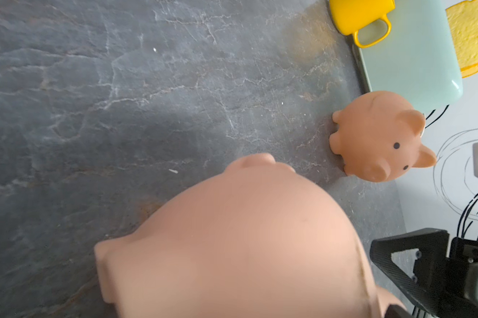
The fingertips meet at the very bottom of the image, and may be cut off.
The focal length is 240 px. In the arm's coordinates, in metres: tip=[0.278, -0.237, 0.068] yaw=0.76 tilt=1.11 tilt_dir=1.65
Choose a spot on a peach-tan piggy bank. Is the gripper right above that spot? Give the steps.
Peach-tan piggy bank: pixel (376, 138)
Going straight down, the gripper lands at: (269, 308)
Error right in the picture ≈ 0.207 m
Error up in the picture ≈ 0.139 m
Picture right, in the arm's axes = (cos(yaw), sin(yaw)) = (cos(0.76), sin(0.76)) = (0.725, 0.689)
Picture up, in the arm's axes = (-sin(yaw), cos(yaw)) = (-0.689, 0.725)
Move = error right × picture right + error up × picture up = 0.207 × (0.725, 0.689) + 0.139 × (-0.689, 0.725) = (0.054, 0.243) m
New position = tip + move = (0.278, -0.237) + (0.054, 0.243) = (0.332, 0.006) m
Length of the move = √(0.054² + 0.243²) = 0.249 m
Lined up (within 0.02 m)? 0.249 ≥ 0.02, so no
